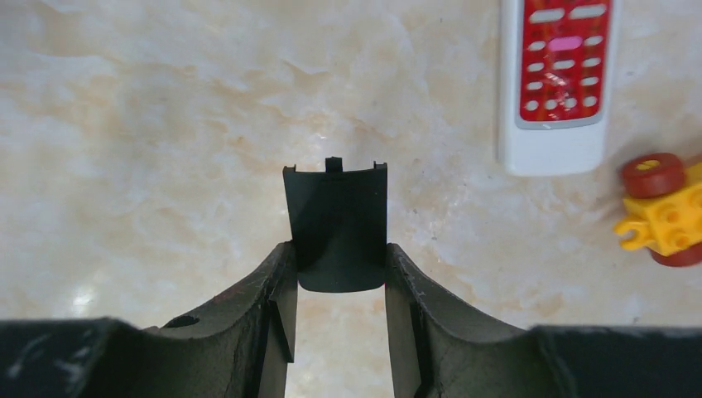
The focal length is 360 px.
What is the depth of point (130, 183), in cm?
23.5
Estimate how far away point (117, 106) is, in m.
0.221
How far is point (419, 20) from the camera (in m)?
0.195
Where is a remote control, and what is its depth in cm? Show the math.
Location: (559, 32)
Edges: (500, 86), (611, 88)
Size in the image = √((611 − 500)² + (88 − 86)²) = 111 px
True size ≈ 5.5 cm
Distance from the camera = focal length × true size / size in the image = 360 × 5.5 / 111 = 17.8 cm
